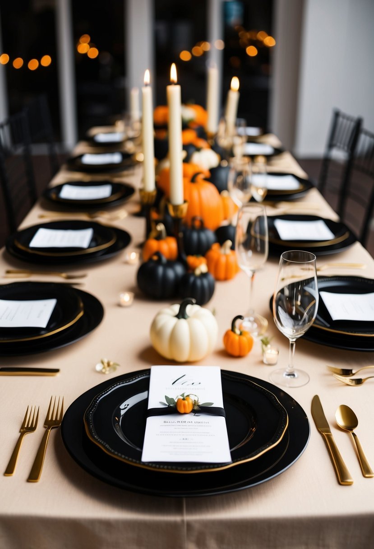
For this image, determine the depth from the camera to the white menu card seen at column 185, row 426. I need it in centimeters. I'd say 123 cm.
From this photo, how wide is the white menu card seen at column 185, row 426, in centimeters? Just about 11 cm.
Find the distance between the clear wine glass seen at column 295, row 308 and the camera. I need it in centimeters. Approximately 133 cm.
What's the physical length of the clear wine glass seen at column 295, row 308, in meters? About 0.20 m, I think.
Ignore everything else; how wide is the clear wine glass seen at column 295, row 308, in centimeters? Best guess: 7 cm.
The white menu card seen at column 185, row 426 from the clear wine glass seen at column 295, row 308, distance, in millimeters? Best guess: 250 mm.
